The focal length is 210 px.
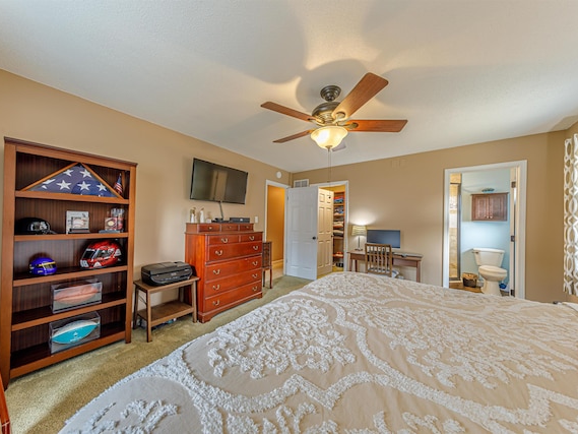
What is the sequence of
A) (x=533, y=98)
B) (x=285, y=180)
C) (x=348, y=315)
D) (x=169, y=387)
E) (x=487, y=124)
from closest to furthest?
(x=169, y=387)
(x=348, y=315)
(x=533, y=98)
(x=487, y=124)
(x=285, y=180)

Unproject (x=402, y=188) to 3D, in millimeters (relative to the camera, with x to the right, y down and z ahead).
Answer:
(2079, -522, 3932)

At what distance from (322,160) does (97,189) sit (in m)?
3.48

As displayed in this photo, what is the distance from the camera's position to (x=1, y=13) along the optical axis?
1292 millimetres

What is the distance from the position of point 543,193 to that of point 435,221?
126 centimetres

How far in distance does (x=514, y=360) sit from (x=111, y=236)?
9.67ft

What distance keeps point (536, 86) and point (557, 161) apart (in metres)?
1.62

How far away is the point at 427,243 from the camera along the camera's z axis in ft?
12.2

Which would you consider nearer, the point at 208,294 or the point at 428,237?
the point at 208,294

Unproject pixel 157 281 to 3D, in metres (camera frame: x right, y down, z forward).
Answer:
(-1.45, 0.71, 2.33)

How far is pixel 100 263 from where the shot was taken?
205cm

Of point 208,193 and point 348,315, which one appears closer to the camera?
point 348,315

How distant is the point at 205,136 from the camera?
3.13 m

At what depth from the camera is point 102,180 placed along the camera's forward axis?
205cm

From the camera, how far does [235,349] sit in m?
0.88

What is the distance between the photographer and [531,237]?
2.98 m

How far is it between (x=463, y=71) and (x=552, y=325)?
1877mm

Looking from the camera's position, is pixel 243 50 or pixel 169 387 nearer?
pixel 169 387

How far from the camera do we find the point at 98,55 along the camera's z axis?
162cm

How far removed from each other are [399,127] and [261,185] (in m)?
2.92

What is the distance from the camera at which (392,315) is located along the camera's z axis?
125cm

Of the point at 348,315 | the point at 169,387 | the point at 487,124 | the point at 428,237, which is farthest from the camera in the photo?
the point at 428,237

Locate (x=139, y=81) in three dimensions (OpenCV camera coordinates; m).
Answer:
(-1.36, -1.23, 1.91)
